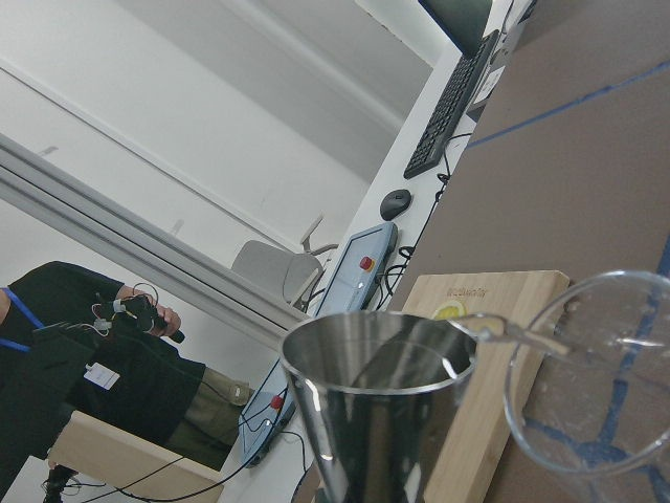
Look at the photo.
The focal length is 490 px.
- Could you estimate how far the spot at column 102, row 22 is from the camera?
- 2.37 meters
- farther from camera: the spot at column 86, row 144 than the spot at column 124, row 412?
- Yes
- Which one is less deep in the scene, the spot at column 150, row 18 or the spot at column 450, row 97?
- The spot at column 450, row 97
